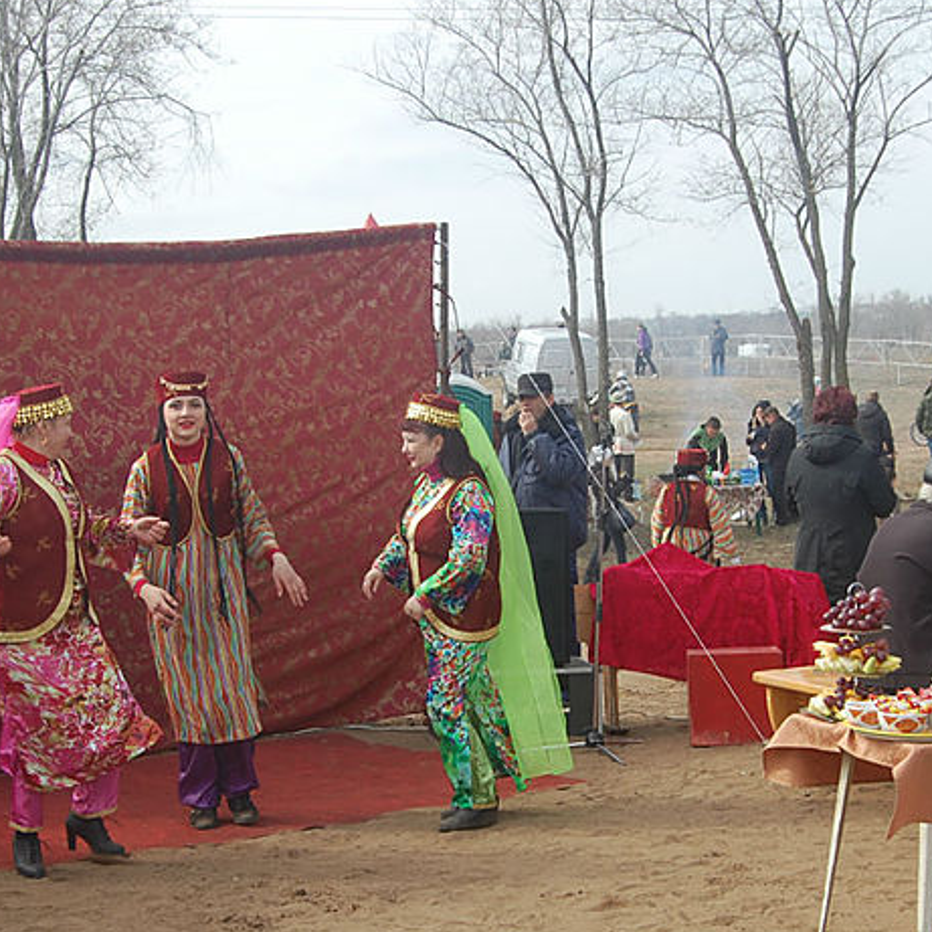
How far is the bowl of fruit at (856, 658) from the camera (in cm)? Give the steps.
Endpoints: (813, 661), (900, 661)
Actual size: about 22.4 cm
Size in pixels = 900 - 813 = 87 px
Focal length: about 1690 px
Distance from the camera = focal length * actual size / size in pixels = 1690 * 22.4 / 87 = 435.1 cm
